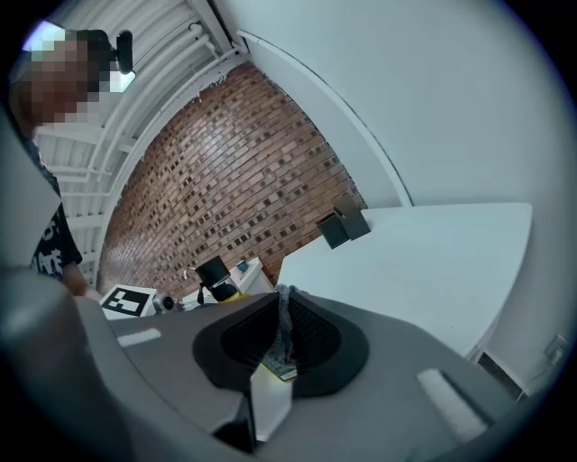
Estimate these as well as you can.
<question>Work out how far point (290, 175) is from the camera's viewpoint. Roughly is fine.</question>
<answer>84 centimeters</answer>
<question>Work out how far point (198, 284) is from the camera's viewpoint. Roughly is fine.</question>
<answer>103 centimeters</answer>
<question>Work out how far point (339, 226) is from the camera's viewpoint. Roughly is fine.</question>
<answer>50 centimeters</answer>
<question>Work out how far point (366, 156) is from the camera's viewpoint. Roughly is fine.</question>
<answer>51 centimeters</answer>
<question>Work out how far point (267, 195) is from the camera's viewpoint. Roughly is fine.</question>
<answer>87 centimeters</answer>
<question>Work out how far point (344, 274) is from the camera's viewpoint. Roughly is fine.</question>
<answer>32 centimeters</answer>
